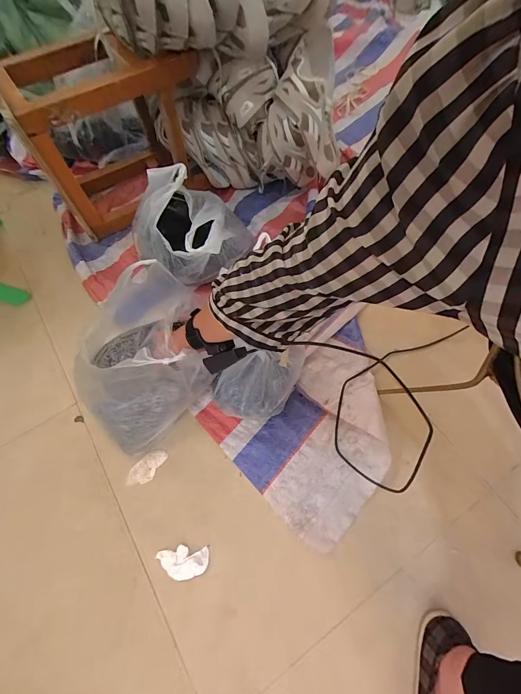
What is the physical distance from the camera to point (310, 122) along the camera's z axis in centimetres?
65.2

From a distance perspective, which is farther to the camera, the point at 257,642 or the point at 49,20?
the point at 49,20

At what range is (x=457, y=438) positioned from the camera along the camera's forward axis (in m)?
0.593

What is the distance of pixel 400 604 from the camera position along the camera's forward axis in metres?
0.509

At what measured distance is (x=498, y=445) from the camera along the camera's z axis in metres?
0.591

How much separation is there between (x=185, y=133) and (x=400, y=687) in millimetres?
1166

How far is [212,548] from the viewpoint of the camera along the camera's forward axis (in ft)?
1.800

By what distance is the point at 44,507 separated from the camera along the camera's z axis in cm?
64.9

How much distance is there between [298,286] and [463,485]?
1.831 feet

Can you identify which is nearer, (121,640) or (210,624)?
(210,624)

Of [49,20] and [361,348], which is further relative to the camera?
[49,20]

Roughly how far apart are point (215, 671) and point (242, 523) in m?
0.204

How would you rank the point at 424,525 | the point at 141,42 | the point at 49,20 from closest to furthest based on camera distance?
the point at 424,525, the point at 141,42, the point at 49,20

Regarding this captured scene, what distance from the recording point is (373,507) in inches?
22.07

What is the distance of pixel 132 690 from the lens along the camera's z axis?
0.521m

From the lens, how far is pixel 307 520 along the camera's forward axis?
55.7 cm

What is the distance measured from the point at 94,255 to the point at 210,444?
0.607 meters

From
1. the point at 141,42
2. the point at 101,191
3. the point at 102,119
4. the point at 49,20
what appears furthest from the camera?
the point at 49,20

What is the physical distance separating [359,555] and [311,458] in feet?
0.573

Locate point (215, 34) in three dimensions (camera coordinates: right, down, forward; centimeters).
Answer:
(-8.2, -57.8, 56.6)

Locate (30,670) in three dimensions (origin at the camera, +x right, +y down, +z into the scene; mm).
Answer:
(-398, 559, 529)

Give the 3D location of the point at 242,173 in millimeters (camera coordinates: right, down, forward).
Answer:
(-49, -466, 823)

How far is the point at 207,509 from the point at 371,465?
0.322 meters
